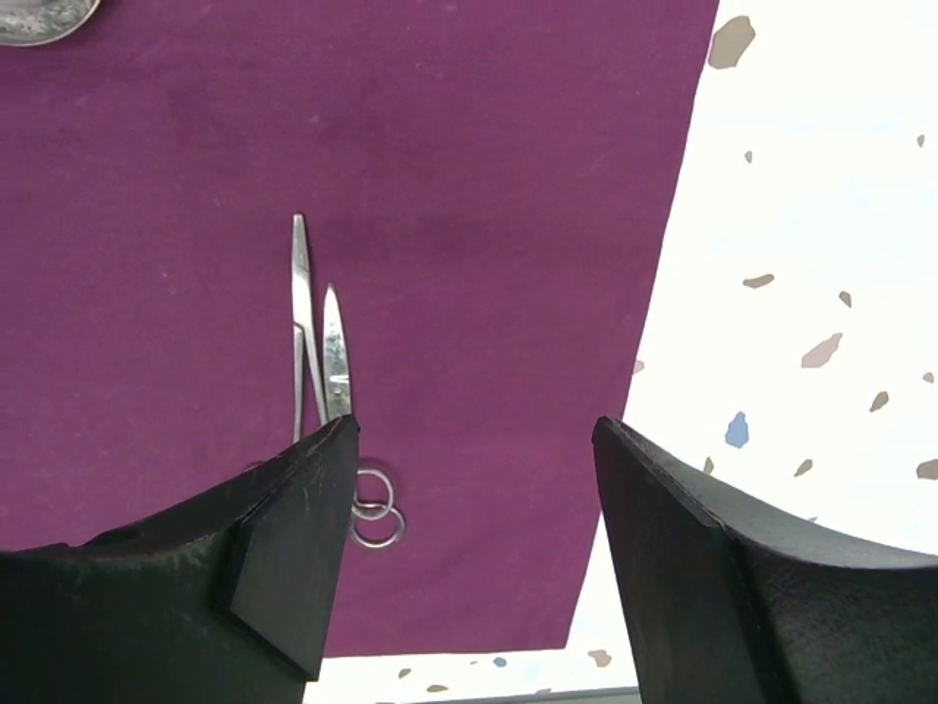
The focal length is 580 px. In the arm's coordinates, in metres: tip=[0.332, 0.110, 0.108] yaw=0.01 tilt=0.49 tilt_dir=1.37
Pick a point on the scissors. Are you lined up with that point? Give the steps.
Scissors: pixel (330, 374)
Spot straight below the gripper: (452, 315)
Offset right in the picture ≈ -0.051 m
Offset up in the picture ≈ -0.024 m
Picture right, in the arm's axes = (cos(yaw), sin(yaw)) = (cos(0.01), sin(0.01)) = (1.000, 0.010)
Picture up, in the arm's axes = (-sin(yaw), cos(yaw)) = (-0.010, 1.000)
Move = offset right × picture right + offset up × picture up = -0.051 × (1.000, 0.010) + (-0.024) × (-0.010, 1.000) = (-0.051, -0.025) m
Goal = tip + move = (0.332, 0.110) + (-0.051, -0.025) = (0.281, 0.085) m
Length of the move = √((-0.051)² + (-0.025)²) = 0.057 m
Lined up (within 0.02 m)? 0.057 ≥ 0.02, so no
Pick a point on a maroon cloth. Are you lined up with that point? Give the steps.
Maroon cloth: pixel (477, 154)
Spot straight below the gripper: (452, 315)
Offset right in the picture ≈ 0.011 m
Offset up in the picture ≈ 0.063 m
Picture right, in the arm's axes = (cos(yaw), sin(yaw)) = (cos(0.01), sin(0.01)) = (1.000, 0.010)
Picture up, in the arm's axes = (-sin(yaw), cos(yaw)) = (-0.010, 1.000)
Move = offset right × picture right + offset up × picture up = 0.011 × (1.000, 0.010) + 0.063 × (-0.010, 1.000) = (0.010, 0.063) m
Goal = tip + move = (0.332, 0.110) + (0.010, 0.063) = (0.342, 0.173) m
Length of the move = √(0.010² + 0.063²) = 0.064 m
Lined up (within 0.02 m)? 0.064 ≥ 0.02, so no
